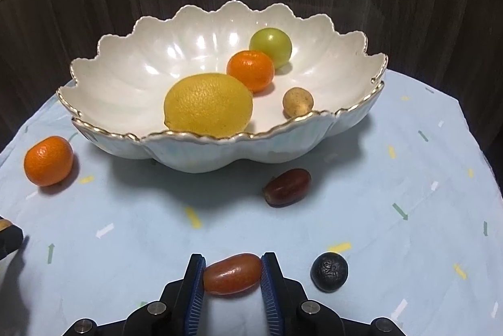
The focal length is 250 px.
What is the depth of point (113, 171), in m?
0.18
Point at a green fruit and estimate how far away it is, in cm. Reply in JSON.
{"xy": [271, 47], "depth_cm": 22.1}
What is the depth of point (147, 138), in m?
0.10
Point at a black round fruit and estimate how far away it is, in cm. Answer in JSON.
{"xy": [330, 273], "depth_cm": 12.1}
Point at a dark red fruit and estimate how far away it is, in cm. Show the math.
Location: (286, 186)
Endpoints: (264, 200), (311, 176)
Apparent size = √((311 - 264)² + (200 - 176)²) = 53 px
Actual size ≈ 3.5 cm
Distance = focal length · actual size / apparent size = 250 · 3.5 / 53 = 16.5 cm
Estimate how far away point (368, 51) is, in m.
0.42
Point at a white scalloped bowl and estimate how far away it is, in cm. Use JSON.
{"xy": [115, 87], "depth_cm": 21.7}
